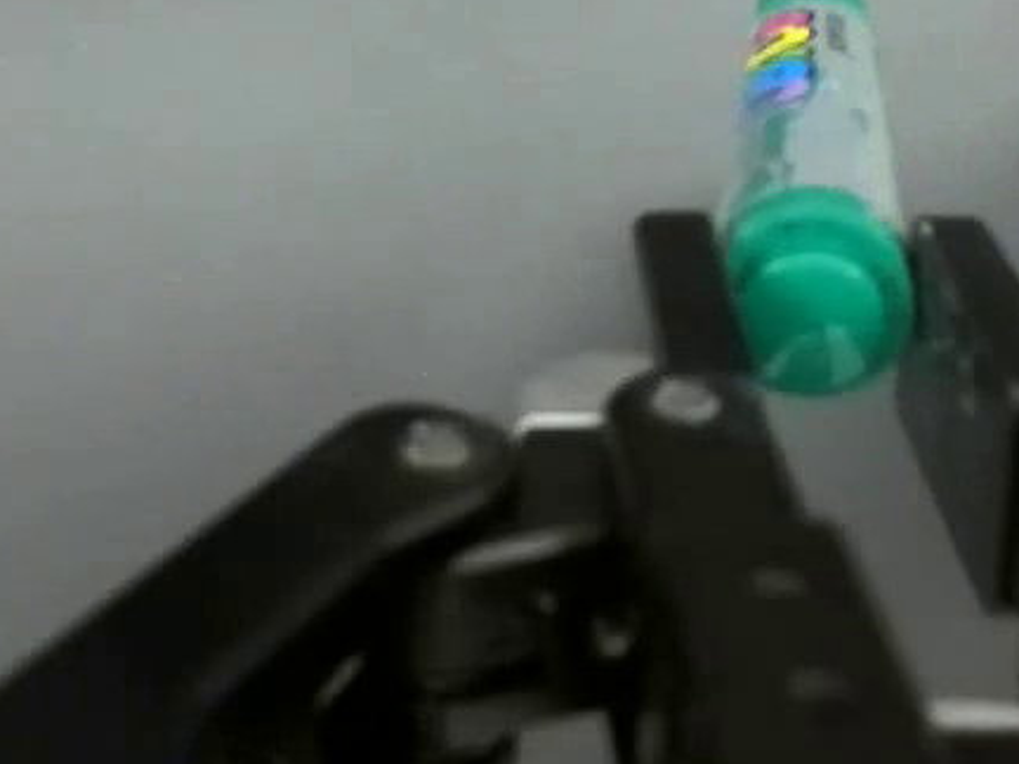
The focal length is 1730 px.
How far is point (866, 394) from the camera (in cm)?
35.1
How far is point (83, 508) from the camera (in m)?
0.349
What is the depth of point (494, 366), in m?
0.352
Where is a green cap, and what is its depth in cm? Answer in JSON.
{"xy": [812, 253], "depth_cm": 16.5}
